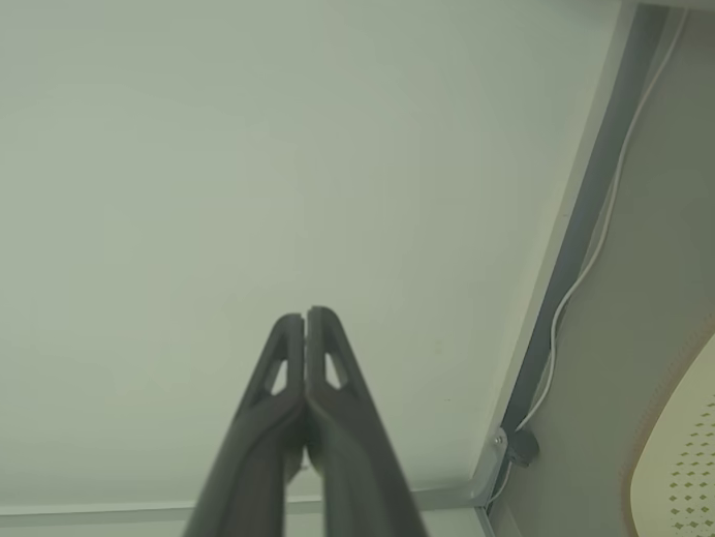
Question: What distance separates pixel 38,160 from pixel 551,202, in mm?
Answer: Approx. 712 millimetres

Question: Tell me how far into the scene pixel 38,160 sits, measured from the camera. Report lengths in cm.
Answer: Approx. 61.1 centimetres

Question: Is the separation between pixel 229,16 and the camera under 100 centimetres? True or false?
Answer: True

